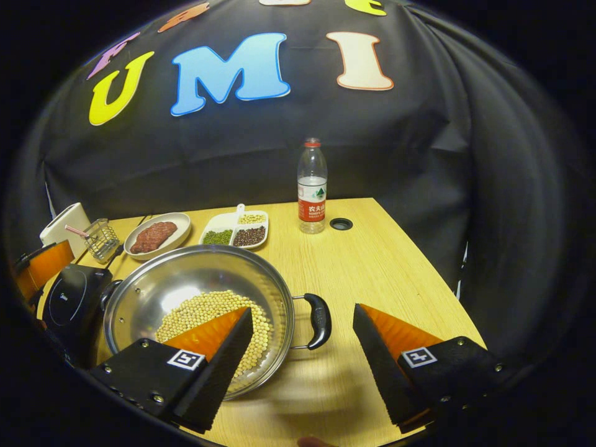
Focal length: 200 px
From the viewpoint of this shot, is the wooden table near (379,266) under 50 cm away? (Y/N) Y
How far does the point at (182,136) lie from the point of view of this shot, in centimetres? 45.3 cm
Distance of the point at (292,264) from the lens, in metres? 0.354 m
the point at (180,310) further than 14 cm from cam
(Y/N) Y
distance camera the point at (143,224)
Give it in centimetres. 45.3 cm
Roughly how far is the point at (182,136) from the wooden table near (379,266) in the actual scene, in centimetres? 62.2 cm
